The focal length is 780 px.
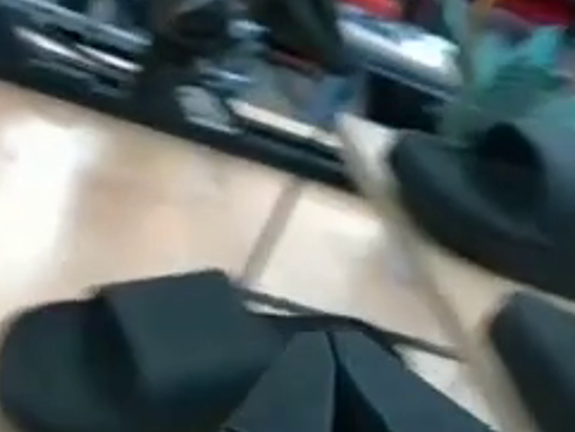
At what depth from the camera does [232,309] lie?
0.403 metres

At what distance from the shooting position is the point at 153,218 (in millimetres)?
602

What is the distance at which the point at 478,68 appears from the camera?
2.153 ft

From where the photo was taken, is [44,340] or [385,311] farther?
[385,311]

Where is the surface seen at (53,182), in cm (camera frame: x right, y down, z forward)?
(-18.0, -2.6, 58.2)

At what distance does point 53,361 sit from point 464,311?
19.0cm

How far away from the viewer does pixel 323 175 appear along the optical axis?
2.680 feet

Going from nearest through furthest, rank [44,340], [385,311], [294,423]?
[294,423] → [44,340] → [385,311]

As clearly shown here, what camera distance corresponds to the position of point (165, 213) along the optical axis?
0.616m

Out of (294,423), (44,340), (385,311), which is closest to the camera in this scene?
(294,423)

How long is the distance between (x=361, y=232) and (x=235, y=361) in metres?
0.401

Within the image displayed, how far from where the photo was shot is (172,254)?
0.568 m

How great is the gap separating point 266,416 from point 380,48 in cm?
257.1

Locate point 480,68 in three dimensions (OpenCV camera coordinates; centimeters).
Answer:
(16.1, -12.4, 65.4)

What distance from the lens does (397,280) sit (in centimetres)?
69.8

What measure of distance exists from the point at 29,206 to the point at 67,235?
0.038m

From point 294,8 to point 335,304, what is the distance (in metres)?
0.235

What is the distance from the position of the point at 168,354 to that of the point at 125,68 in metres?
0.456

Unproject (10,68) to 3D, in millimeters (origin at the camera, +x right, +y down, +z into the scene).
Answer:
(-254, -135, 692)

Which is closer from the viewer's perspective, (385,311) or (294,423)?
(294,423)

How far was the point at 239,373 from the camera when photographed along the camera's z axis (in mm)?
368

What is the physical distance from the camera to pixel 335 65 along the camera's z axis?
503mm

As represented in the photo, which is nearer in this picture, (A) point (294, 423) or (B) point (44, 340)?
(A) point (294, 423)
